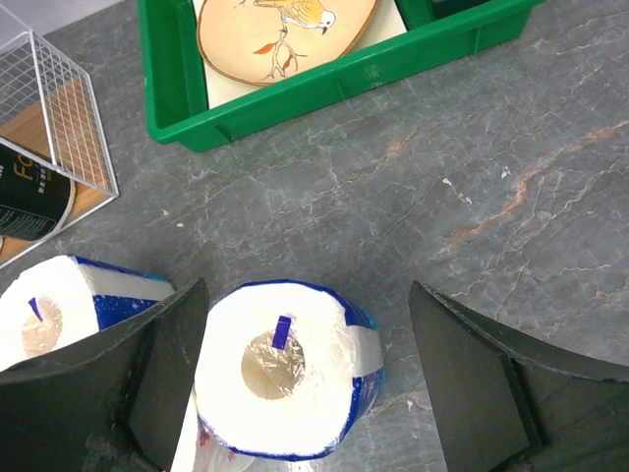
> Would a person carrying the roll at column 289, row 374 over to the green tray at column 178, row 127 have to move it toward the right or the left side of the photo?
Left
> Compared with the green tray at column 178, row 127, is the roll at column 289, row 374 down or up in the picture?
Down
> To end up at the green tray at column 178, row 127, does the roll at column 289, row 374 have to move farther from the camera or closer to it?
Farther
